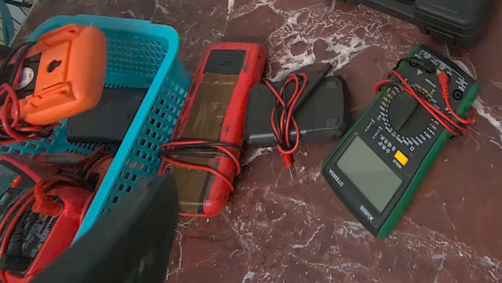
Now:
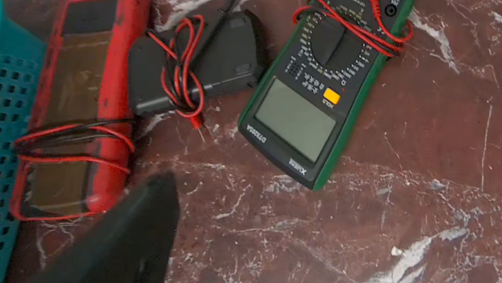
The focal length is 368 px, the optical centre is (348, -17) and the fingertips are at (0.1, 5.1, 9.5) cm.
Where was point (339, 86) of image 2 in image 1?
[408, 151]
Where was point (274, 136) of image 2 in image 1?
[350, 184]
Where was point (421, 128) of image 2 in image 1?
[477, 206]
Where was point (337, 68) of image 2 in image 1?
[407, 135]
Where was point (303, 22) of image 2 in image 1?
[384, 92]
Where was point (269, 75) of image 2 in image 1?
[351, 131]
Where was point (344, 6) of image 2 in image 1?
[419, 84]
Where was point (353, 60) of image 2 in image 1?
[422, 131]
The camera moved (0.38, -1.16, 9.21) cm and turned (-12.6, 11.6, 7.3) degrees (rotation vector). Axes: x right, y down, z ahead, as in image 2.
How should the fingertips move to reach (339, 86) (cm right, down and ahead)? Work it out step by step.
In image 1: (408, 151)
Lens distortion: small, but non-square pixels can throw off triangulation
Depth by eye ≈ 30.1 cm
Right of the camera ≈ -0.7 cm
Down from the camera ≈ 7.8 cm
From the fingertips = (right, down, depth) − fingertips = (-0.7, 7.8, 30.1) − (0.1, 5.1, 9.5) = (-0.8, 2.7, 20.6) cm
Would closing now pinch that exact spot? no
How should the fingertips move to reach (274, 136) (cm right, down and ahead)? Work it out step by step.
In image 1: (350, 184)
Lens distortion: small, but non-square pixels can throw off triangulation
Depth by eye ≈ 29.9 cm
Right of the camera ≈ -5.9 cm
Down from the camera ≈ 11.6 cm
From the fingertips = (right, down, depth) − fingertips = (-5.9, 11.6, 29.9) − (0.1, 5.1, 9.5) = (-6.0, 6.5, 20.4) cm
Would closing now pinch that exact spot? no
